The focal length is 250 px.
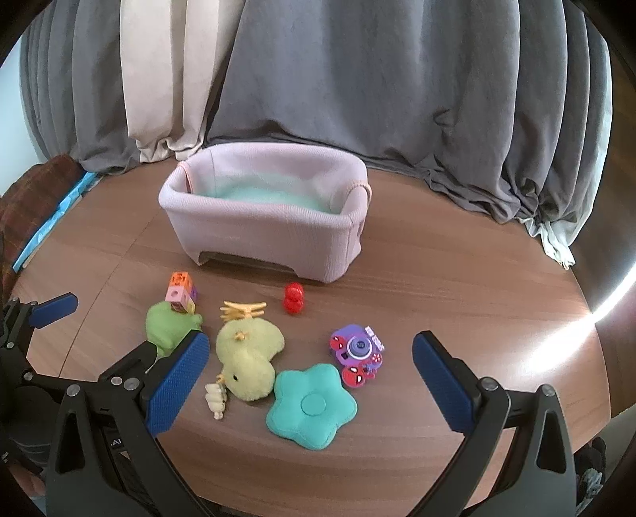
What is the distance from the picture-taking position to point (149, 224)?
1.183 feet

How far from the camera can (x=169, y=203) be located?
0.747 ft

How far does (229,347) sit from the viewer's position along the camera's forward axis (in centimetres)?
18.9

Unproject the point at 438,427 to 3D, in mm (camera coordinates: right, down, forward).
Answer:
(128, 170, 178)

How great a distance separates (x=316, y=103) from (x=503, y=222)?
0.489m

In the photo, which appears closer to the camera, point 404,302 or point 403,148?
point 404,302

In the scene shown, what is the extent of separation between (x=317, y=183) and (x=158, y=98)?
427 millimetres

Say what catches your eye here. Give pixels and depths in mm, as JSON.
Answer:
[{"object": "teal star cushion", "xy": [312, 405], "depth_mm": 178}, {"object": "red toy", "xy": [294, 298], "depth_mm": 251}, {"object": "orange-pink block", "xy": [180, 290], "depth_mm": 231}, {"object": "yellow plush", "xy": [249, 352], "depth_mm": 190}, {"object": "pink fabric basket", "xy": [262, 234], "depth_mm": 237}, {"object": "green plush frog", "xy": [169, 324], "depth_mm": 199}]

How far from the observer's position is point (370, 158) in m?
0.522

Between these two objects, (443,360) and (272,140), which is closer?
(443,360)

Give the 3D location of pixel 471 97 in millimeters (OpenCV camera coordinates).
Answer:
(292, -293, 301)

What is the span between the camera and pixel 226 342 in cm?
19.1

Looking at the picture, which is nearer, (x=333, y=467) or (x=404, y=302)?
(x=333, y=467)

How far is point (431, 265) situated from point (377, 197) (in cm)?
17.5

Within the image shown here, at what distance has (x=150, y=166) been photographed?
524 mm

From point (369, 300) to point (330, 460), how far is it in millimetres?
185

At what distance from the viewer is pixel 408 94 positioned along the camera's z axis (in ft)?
1.161

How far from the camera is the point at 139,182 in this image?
1.539 feet
